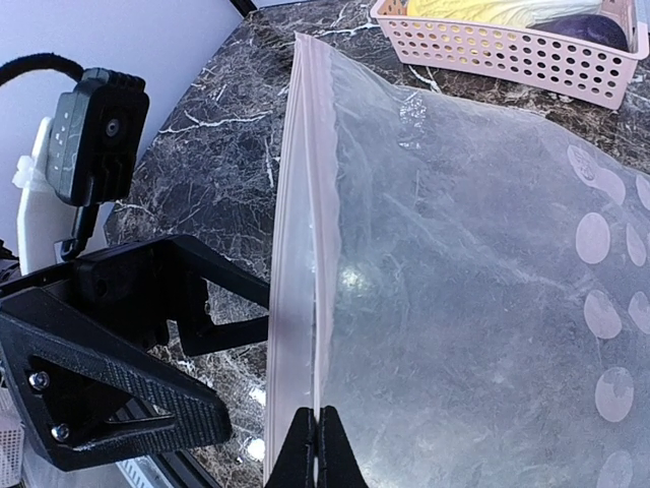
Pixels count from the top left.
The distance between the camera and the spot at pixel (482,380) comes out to 23.9 centimeters.
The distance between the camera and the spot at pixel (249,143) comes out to 46.4 centimeters.
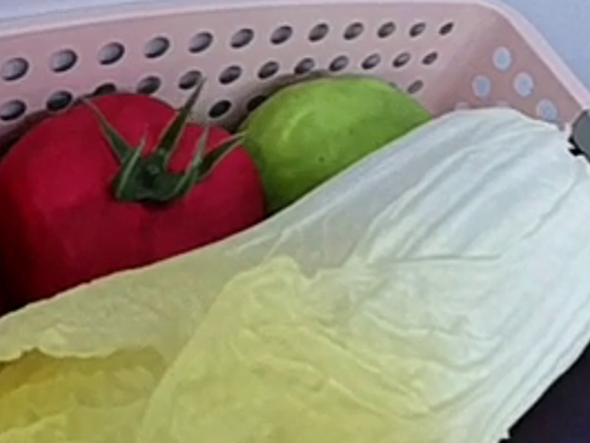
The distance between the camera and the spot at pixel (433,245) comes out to 16.7 centimeters.
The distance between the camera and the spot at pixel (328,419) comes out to 12.5 centimeters.
